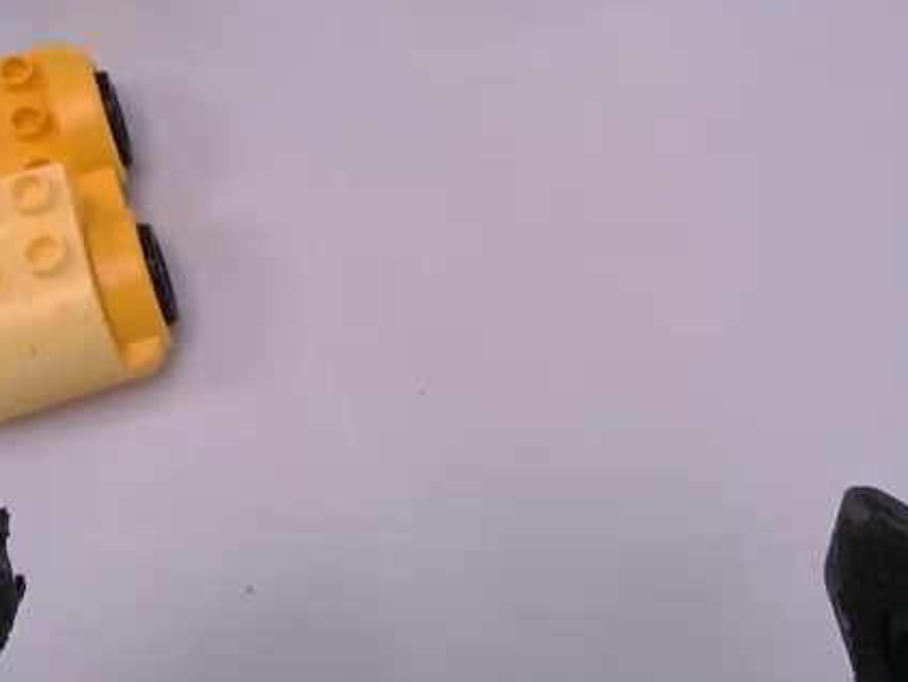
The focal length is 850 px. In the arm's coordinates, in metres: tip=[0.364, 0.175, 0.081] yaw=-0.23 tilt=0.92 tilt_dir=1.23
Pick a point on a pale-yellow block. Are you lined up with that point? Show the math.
Pale-yellow block: pixel (31, 342)
Where the gripper would land, going straight down: (355, 598)
Error right in the image: about -0.074 m
Error up in the image: about 0.048 m
Image right, in the arm's axes = (cos(yaw), sin(yaw)) = (cos(-0.23), sin(-0.23)) = (0.974, -0.228)
Image up, in the arm's axes = (-sin(yaw), cos(yaw)) = (0.228, 0.974)
Move = error right * image right + error up * image up = -0.074 * (0.974, -0.228) + 0.048 * (0.228, 0.974) = (-0.061, 0.064) m
Goal = tip + move = (0.364, 0.175) + (-0.061, 0.064) = (0.303, 0.239) m
Length of the move = sqrt((-0.061)^2 + 0.064^2) = 0.088 m
Lined up (within 0.02 m)? 0.088 >= 0.02, so no
